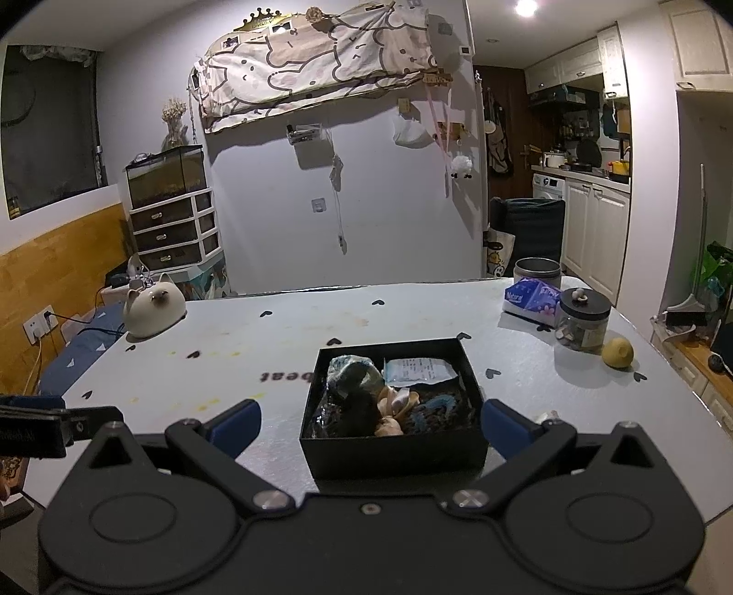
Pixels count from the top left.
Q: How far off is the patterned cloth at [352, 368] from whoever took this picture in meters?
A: 0.426 metres
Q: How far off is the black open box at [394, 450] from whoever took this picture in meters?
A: 0.331 metres
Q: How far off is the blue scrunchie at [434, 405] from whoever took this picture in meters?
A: 0.390 metres
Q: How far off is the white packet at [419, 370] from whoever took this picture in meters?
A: 0.457 metres
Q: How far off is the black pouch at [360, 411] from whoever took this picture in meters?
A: 0.366 metres
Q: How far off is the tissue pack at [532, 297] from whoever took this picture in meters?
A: 0.611 metres
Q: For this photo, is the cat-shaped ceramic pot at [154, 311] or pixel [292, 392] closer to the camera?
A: pixel [292, 392]
